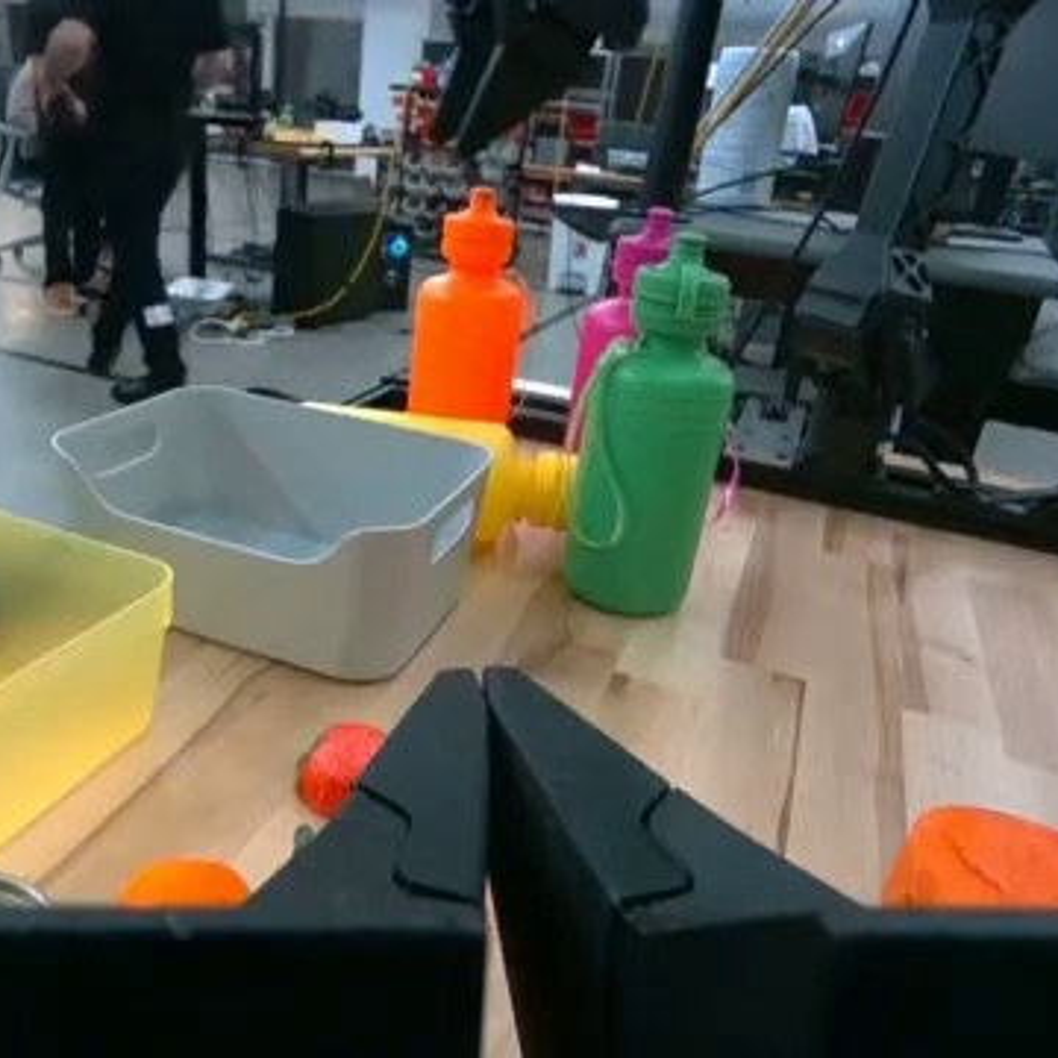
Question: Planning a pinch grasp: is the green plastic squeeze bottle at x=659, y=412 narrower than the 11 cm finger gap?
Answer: yes

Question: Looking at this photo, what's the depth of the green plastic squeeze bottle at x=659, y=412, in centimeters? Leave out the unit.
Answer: 46.9

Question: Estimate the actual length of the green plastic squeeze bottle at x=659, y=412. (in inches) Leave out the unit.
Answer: 7.8

